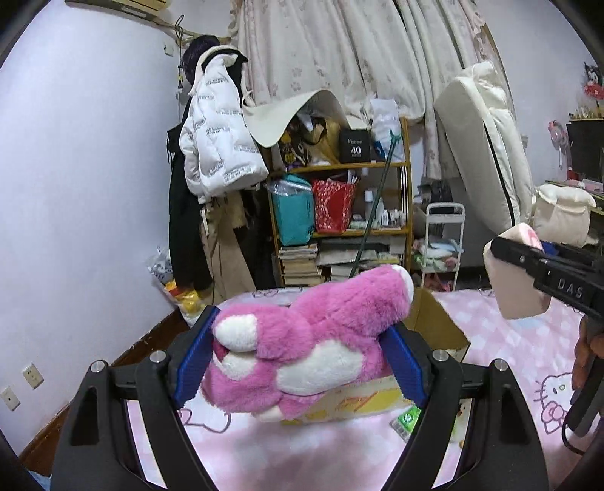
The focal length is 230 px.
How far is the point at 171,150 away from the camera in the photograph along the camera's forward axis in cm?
92.5

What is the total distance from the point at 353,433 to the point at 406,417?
0.072 meters

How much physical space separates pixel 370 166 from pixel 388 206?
337 mm

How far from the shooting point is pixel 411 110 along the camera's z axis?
1.001 metres

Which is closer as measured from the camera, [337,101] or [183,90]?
[337,101]

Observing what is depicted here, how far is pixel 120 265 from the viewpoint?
0.854m

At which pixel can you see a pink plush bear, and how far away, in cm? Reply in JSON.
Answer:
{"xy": [302, 344], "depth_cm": 9.1}

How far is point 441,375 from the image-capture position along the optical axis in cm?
5.8

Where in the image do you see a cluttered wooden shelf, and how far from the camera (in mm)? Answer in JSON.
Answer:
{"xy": [340, 227], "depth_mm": 1110}

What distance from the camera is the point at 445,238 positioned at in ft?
3.664

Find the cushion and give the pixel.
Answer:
(517, 280)

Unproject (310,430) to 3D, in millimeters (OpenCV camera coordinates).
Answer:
(16, 242, 235)

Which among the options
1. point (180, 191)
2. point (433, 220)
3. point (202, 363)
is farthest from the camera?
point (180, 191)

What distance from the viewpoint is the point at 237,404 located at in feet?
0.296

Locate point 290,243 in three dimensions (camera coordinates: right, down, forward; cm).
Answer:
(-4.0, -1.6, 114.1)

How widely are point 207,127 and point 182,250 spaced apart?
1.818 ft

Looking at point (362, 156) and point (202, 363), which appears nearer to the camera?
point (202, 363)

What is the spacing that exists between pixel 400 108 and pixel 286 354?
4.435 feet

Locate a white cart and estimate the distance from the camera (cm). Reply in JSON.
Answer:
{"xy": [442, 242], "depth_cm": 99.6}

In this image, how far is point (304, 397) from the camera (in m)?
0.097

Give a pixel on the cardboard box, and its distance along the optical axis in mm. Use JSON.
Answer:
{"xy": [434, 325], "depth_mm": 295}

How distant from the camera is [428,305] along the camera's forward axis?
1.046 feet
